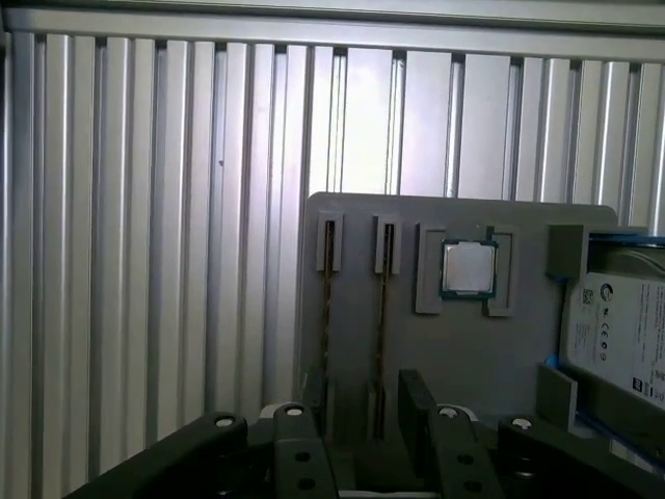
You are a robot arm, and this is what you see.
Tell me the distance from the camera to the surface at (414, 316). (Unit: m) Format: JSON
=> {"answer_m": 0.270}
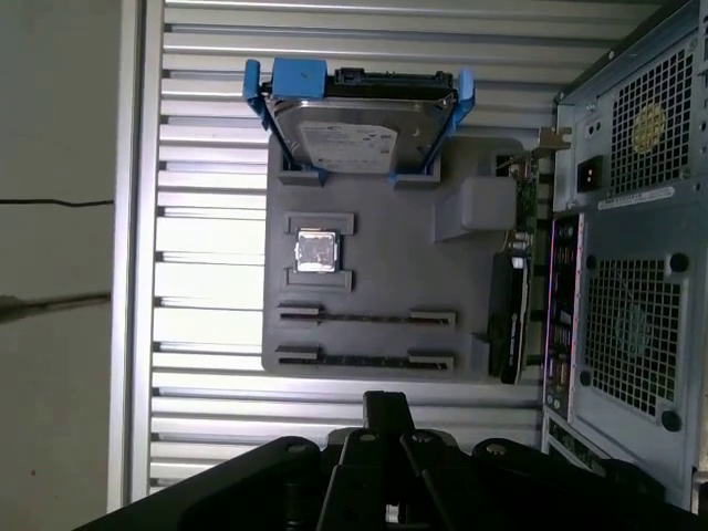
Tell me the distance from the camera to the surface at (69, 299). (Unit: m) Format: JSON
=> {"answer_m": 1.161}
